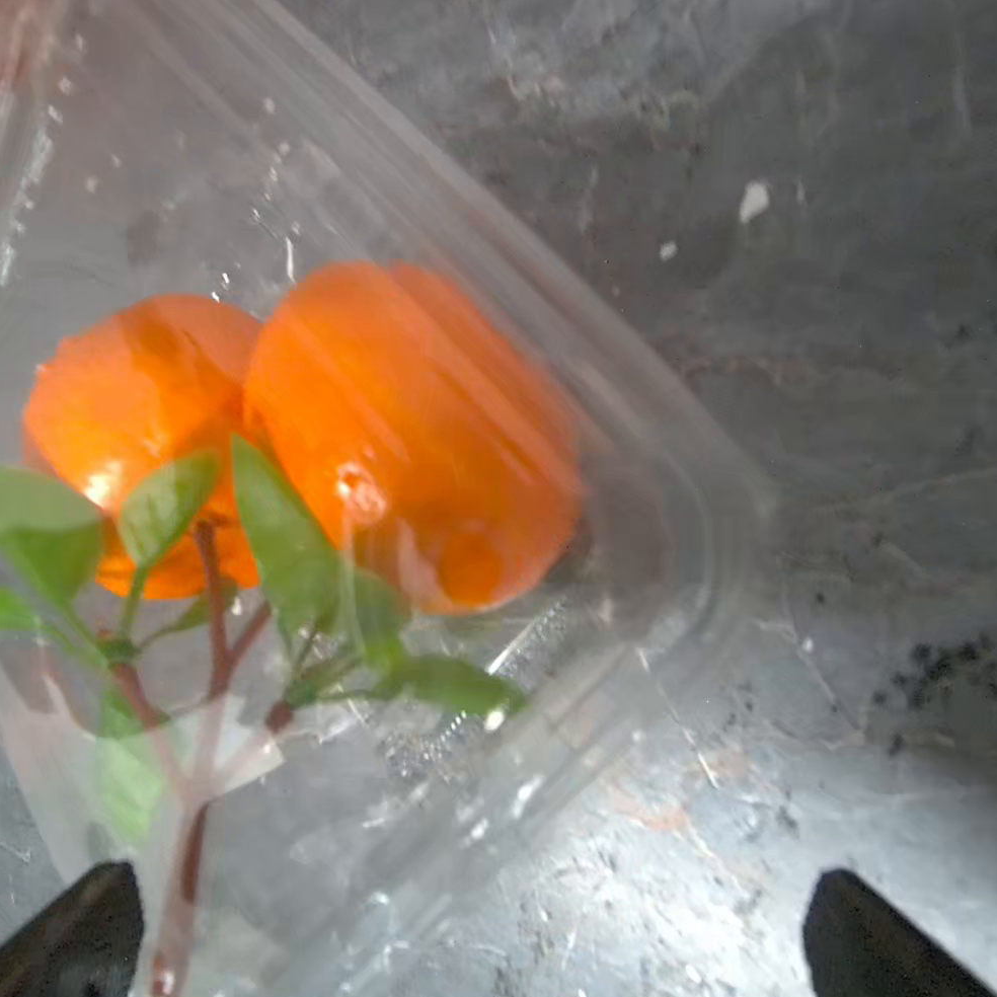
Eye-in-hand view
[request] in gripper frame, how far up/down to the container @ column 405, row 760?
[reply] Down 4.0 centimetres.
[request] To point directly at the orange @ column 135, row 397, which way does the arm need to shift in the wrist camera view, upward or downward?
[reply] Up.
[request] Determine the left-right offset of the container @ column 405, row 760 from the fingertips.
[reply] Left 2.0 centimetres.
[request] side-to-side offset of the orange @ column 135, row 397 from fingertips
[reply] Left 6.8 centimetres.
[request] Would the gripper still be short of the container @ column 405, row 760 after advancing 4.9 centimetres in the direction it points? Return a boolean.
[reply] True
